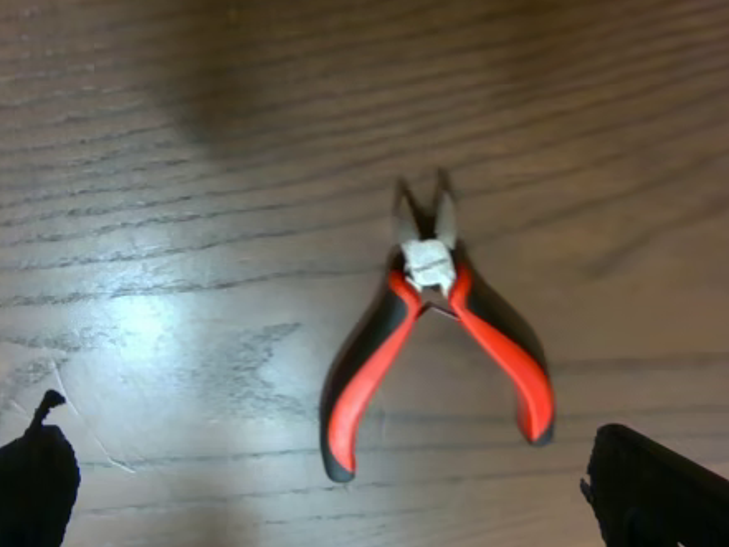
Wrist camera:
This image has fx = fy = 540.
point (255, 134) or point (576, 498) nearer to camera point (255, 134)
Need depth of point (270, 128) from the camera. ~14.9 cm
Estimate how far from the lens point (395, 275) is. ~16.8 cm
